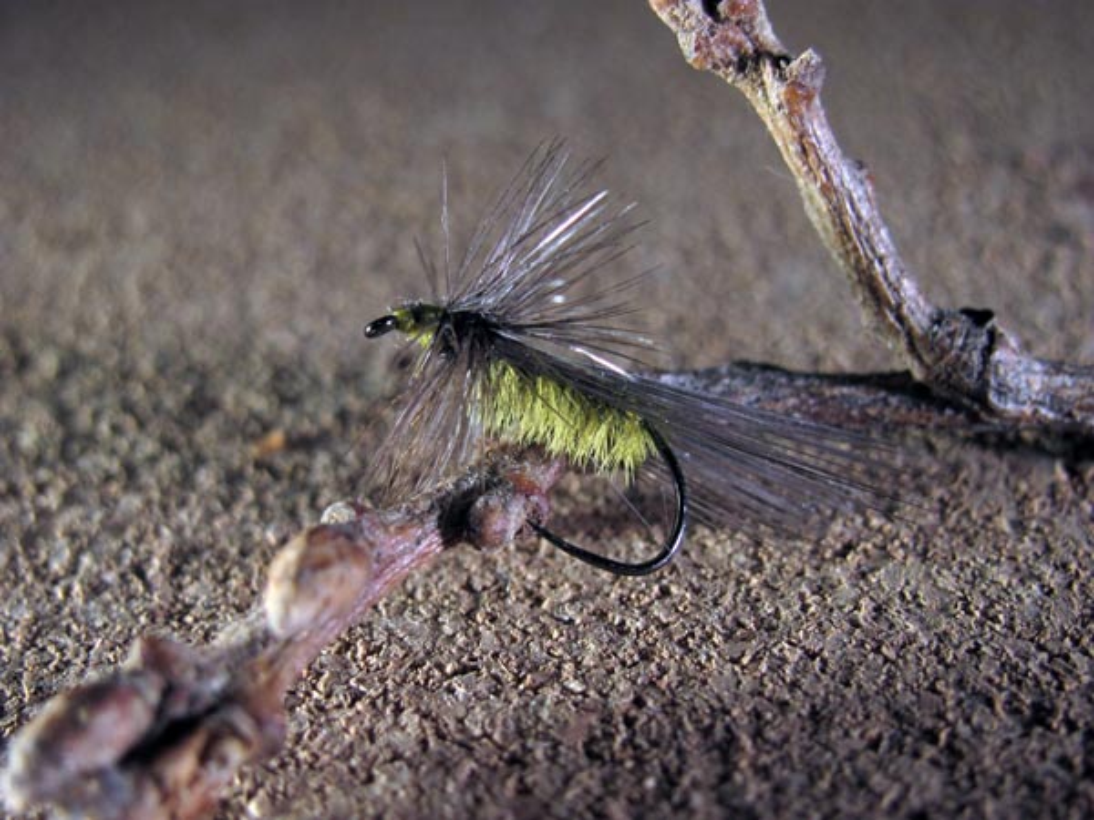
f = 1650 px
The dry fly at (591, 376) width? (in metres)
Probably around 0.012 metres.

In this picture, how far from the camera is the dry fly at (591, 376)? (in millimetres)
That's 58 millimetres.

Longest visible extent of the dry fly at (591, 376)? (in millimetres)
My estimate is 19 millimetres.

